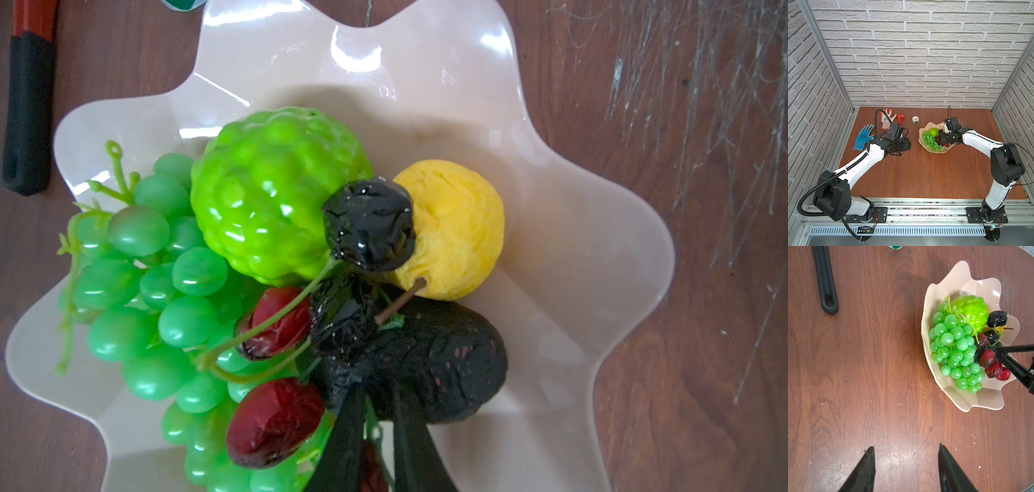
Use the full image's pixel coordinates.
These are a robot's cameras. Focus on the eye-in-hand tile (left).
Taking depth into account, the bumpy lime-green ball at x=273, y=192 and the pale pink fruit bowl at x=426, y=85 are 7.8 cm apart.
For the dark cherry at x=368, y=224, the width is 2.7 cm.
